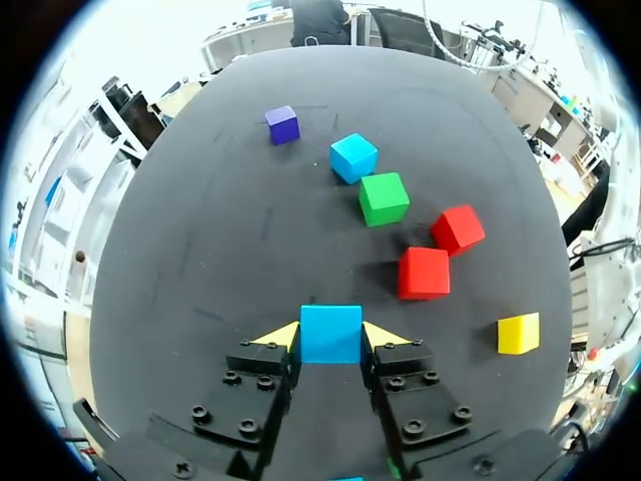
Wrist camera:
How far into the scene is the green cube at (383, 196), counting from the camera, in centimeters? 14.7 cm from the camera.
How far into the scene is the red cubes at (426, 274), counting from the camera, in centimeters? 12.5 cm from the camera.
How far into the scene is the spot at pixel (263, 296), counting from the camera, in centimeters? 15.5 cm from the camera.
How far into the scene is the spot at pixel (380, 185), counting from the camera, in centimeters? 15.1 cm from the camera.
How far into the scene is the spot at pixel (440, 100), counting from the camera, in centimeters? 24.8 cm from the camera.
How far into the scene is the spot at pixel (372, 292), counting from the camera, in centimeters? 15.3 cm from the camera.
